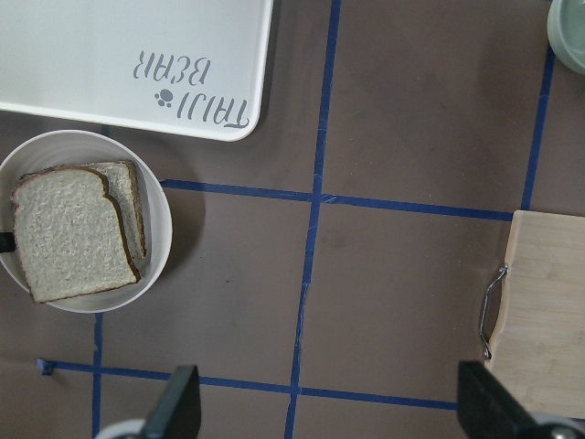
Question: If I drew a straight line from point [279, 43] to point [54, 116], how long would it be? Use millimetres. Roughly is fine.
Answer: Around 264 millimetres.

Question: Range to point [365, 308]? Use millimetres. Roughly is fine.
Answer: Close to 505 millimetres.

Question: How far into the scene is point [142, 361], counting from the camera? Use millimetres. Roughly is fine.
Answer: Roughly 522 millimetres from the viewpoint.

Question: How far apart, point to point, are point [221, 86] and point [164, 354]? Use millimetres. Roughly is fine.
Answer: Somewhere around 325 millimetres.

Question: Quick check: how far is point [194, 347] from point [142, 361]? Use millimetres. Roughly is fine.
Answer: About 68 millimetres.

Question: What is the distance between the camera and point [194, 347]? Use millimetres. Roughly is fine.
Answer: 518 millimetres or so.

